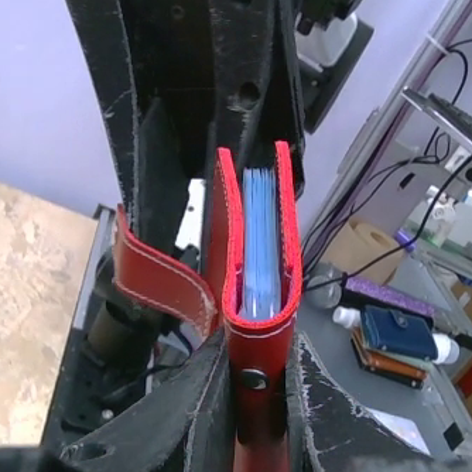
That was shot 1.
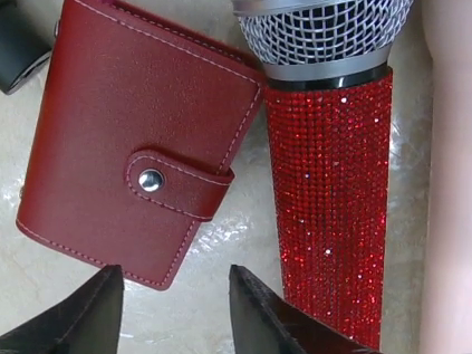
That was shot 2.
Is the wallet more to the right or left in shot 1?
Right.

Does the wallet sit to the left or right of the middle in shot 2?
Left.

